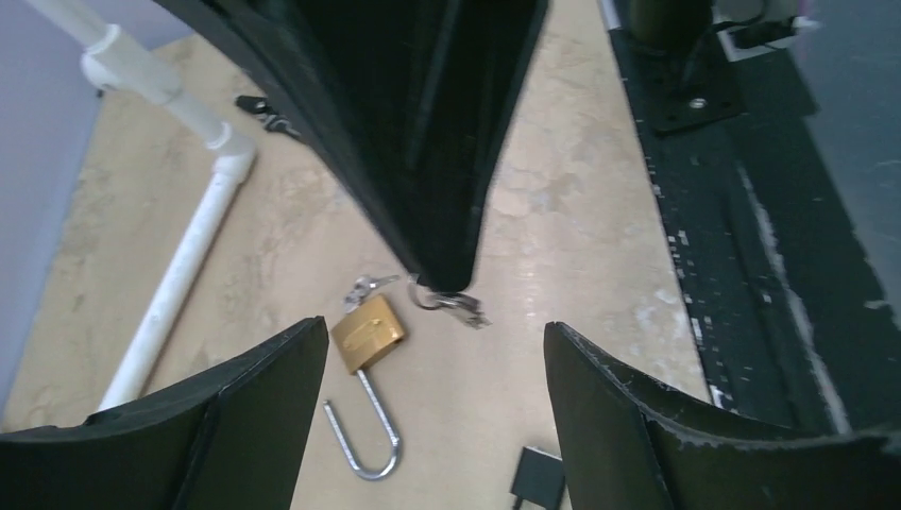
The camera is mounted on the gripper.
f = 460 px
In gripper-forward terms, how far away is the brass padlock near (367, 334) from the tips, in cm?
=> 12.4
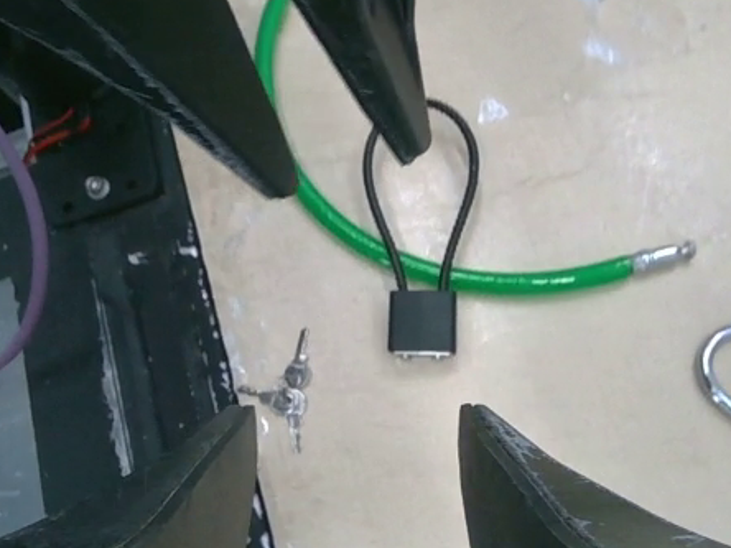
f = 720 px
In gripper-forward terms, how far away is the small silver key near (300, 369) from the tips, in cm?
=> 14.9
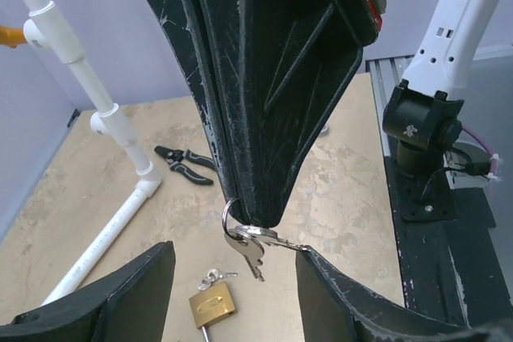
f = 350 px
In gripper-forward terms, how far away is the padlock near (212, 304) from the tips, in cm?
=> 12.0
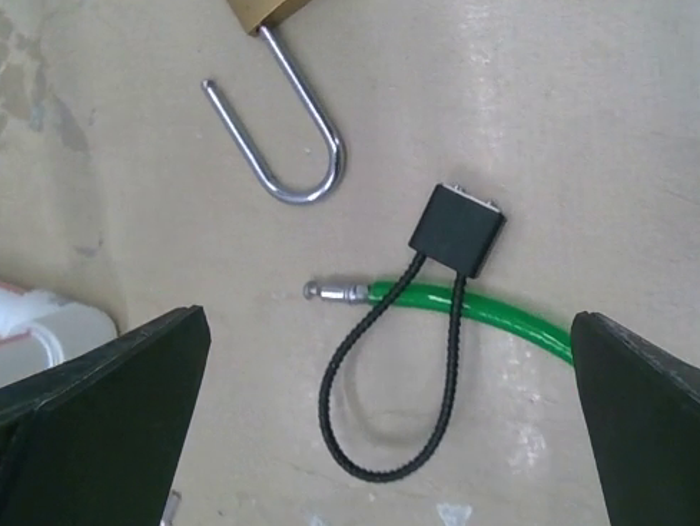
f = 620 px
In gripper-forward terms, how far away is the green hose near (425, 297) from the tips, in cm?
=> 8.2
